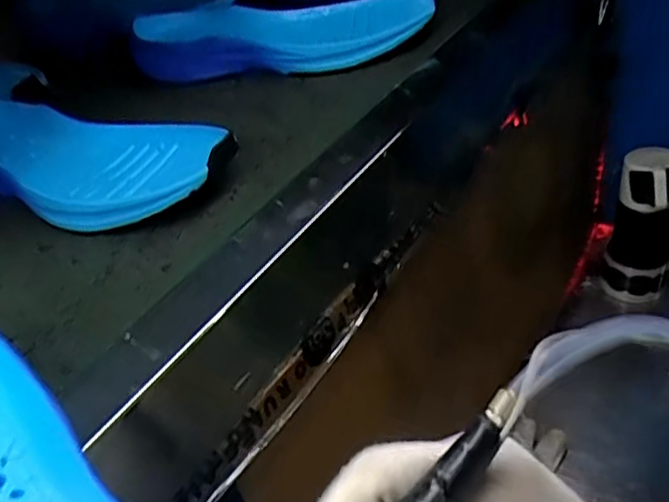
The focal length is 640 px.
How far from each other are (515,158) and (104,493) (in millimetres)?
727

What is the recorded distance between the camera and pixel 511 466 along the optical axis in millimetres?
199

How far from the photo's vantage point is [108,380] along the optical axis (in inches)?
12.27

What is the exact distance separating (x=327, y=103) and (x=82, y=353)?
298 mm

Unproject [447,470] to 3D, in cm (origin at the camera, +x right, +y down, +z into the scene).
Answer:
(3.3, 6.4, 18.7)

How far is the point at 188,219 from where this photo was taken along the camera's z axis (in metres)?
0.420

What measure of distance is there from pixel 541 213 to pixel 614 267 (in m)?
0.172

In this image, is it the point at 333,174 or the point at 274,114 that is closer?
the point at 333,174

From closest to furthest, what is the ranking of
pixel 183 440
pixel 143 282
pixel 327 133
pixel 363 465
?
pixel 363 465, pixel 143 282, pixel 327 133, pixel 183 440

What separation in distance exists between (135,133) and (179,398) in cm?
33.0

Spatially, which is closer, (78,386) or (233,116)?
(78,386)

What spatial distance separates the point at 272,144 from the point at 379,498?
32.9cm

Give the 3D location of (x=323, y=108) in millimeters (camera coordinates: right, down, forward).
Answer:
(-10, -120, 533)

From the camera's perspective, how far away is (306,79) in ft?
1.801

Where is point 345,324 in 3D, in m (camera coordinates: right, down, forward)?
(0.008, 0.051, 0.438)

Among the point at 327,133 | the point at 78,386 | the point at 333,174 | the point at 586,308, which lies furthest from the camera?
the point at 586,308

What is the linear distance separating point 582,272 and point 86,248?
70.7cm

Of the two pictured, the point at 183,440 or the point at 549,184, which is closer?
the point at 183,440

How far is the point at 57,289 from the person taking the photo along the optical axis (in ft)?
1.258

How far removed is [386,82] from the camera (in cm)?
53.8

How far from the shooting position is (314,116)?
1.723ft

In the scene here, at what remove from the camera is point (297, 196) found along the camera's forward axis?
40.7 centimetres

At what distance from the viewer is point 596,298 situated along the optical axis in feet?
2.879
